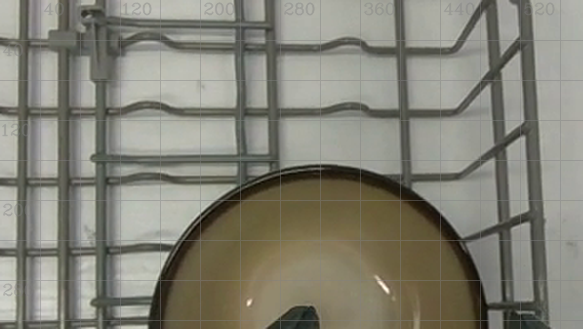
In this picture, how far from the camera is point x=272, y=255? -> About 282 millimeters
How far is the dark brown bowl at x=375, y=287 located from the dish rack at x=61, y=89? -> About 152 millimeters
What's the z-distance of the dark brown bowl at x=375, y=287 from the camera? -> About 287 millimeters
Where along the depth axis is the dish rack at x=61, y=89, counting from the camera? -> About 319 millimeters
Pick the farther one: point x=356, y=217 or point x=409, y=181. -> Point x=409, y=181
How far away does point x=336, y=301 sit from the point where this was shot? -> About 296 millimeters
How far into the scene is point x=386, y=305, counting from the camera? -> About 282 millimeters
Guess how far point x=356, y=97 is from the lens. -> About 321 millimeters
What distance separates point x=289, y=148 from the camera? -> About 316 millimeters
